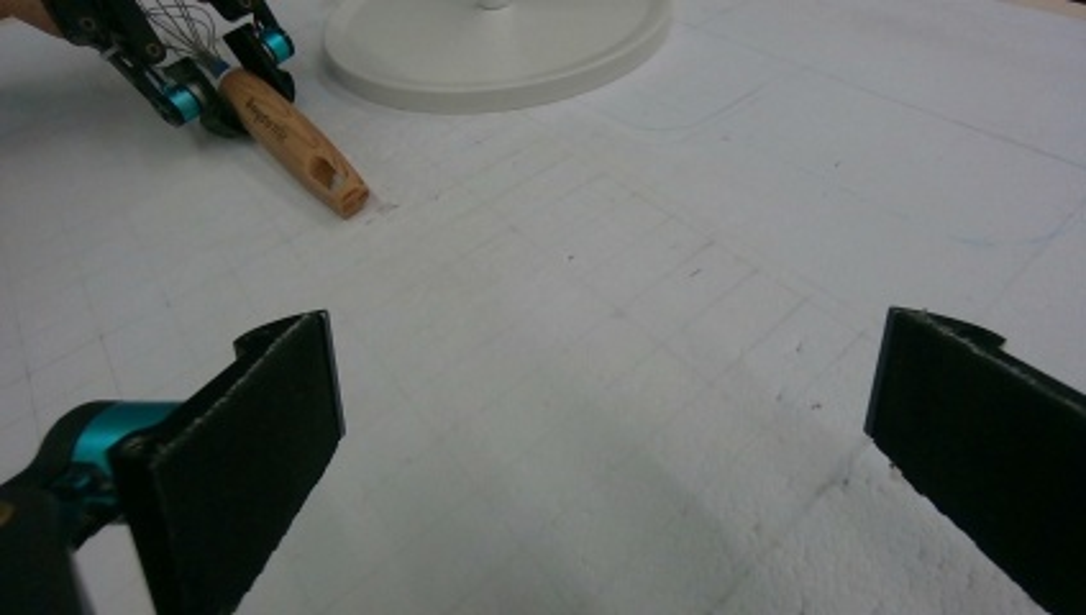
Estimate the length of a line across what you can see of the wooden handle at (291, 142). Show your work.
Real size ≈ 2.1 cm
Edges: (276, 158), (311, 124)
Size in pixels = √((311 − 276)² + (158 − 124)²) = 49 px
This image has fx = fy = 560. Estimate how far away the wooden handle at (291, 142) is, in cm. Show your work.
Distance = focal length × real size / size in pixels = 560 × 2.1 / 49 = 24.0 cm
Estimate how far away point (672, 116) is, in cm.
25.9
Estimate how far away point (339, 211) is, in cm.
22.8
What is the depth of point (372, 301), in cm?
19.8
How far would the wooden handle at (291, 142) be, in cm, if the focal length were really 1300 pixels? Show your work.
Distance = focal length × real size / size in pixels = 1300 × 2.1 / 49 = 55.7 cm
